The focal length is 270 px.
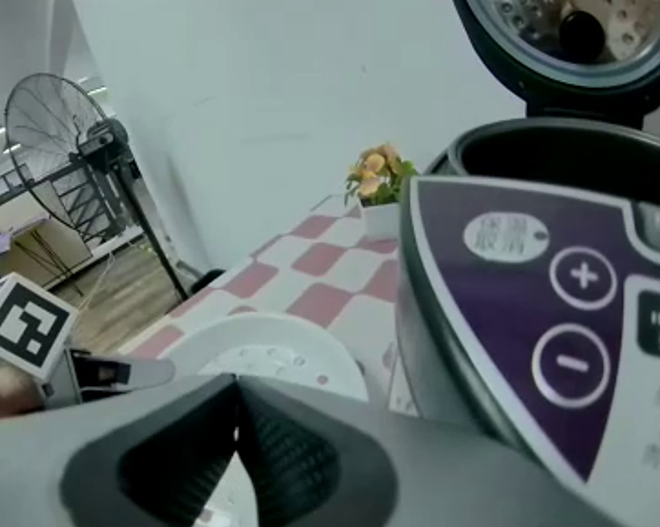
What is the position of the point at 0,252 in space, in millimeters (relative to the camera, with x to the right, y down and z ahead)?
(-2357, -32, 1086)

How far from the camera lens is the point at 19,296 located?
120 millimetres

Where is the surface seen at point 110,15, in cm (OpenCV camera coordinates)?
(-84.9, -108.3, 64.9)

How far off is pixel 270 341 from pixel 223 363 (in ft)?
0.205

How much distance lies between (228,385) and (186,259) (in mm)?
1841

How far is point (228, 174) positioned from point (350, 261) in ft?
2.089

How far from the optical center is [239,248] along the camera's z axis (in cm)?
111.0

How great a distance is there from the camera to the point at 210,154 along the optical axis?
848mm

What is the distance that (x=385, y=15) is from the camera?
0.361 m

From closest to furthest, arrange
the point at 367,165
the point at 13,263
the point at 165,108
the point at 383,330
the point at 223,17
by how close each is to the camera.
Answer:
the point at 383,330 < the point at 367,165 < the point at 223,17 < the point at 165,108 < the point at 13,263

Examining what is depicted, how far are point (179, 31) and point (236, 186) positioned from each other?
53.7 cm

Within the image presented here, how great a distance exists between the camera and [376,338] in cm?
32.1

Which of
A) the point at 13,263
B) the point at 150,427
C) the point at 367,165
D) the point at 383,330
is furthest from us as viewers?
the point at 13,263

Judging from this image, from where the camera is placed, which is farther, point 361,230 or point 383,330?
point 361,230

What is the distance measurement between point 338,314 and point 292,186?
0.469 meters

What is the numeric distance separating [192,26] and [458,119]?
2.365ft

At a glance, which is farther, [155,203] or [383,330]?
[155,203]

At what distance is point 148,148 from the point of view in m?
1.127

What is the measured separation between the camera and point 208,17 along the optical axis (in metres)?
0.501

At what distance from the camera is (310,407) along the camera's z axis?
8.5cm

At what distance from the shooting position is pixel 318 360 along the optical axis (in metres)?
0.287

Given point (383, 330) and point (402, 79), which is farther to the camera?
point (402, 79)

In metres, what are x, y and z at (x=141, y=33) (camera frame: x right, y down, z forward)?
(-0.627, -0.857, 0.645)
